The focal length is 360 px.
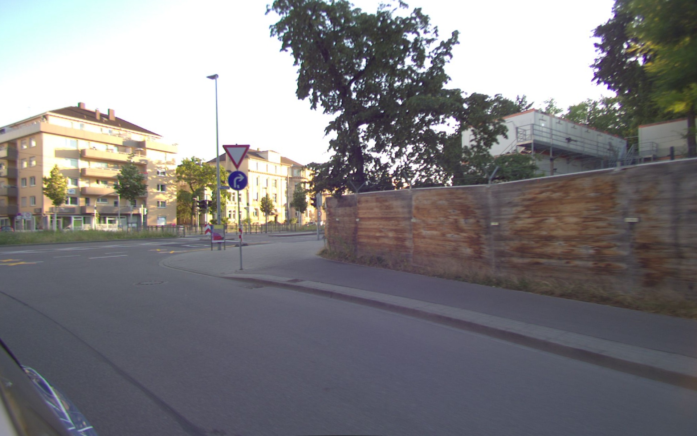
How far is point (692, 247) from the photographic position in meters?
5.23

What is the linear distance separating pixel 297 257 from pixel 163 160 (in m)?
61.3

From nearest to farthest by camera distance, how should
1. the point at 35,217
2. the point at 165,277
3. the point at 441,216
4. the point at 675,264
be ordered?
1. the point at 675,264
2. the point at 441,216
3. the point at 165,277
4. the point at 35,217

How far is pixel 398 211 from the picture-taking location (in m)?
10.3

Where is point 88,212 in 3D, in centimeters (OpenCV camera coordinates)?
(-3789, -63, 5385)

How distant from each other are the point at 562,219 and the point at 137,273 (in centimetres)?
1112

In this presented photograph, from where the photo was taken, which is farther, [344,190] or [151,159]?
[151,159]

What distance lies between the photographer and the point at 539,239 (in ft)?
23.0

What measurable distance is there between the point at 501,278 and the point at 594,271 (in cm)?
165

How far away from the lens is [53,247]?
66.0 ft

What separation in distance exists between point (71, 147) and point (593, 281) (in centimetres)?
7108

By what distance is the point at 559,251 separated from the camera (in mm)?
6753

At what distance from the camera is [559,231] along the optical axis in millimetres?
6724

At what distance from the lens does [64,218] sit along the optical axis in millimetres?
53232

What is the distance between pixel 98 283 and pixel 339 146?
7.68m

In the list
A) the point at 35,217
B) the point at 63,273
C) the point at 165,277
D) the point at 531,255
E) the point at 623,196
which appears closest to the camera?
the point at 623,196

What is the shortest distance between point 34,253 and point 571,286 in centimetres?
2146

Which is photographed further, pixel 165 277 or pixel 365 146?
pixel 365 146

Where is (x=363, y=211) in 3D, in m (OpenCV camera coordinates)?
(0.66, -0.15, 11.51)

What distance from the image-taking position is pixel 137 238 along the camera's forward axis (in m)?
26.7

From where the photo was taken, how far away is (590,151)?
100.0 ft

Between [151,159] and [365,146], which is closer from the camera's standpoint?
[365,146]

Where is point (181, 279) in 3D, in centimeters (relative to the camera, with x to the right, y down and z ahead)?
(-434, 162, 970)
